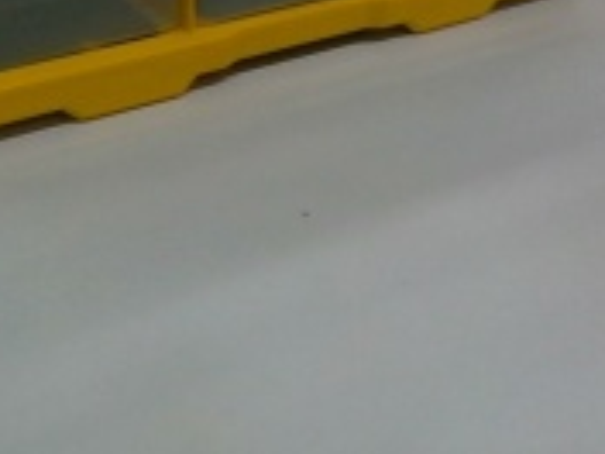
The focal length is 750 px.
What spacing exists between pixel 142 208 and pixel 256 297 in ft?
0.210

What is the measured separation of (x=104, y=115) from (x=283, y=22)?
98 mm

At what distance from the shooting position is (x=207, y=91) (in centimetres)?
35.3

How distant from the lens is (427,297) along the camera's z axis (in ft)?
0.817

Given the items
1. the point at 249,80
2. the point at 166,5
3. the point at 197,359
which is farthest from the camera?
the point at 249,80

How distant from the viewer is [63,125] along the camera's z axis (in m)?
0.321

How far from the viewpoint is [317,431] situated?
20.2cm

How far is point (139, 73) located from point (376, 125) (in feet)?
0.349

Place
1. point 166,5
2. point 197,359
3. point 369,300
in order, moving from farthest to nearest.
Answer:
point 166,5
point 369,300
point 197,359

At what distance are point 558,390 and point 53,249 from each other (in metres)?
0.170

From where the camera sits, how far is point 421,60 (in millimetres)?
391

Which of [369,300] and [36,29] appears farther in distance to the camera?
[36,29]

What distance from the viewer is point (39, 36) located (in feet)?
1.000

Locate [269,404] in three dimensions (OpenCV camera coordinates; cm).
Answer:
(-0.9, 5.0, 20.9)

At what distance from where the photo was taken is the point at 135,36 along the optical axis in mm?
331

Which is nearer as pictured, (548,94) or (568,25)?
(548,94)

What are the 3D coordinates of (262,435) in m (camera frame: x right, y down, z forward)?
(-0.011, 0.057, 0.200)

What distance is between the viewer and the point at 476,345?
234mm

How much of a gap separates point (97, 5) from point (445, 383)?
0.210 meters

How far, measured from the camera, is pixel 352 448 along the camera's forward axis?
7.82 inches

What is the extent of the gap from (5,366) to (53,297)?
31 millimetres

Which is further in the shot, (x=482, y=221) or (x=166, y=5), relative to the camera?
(x=166, y=5)

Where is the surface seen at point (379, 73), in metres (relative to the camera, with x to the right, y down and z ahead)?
(0.037, -0.074, 0.377)
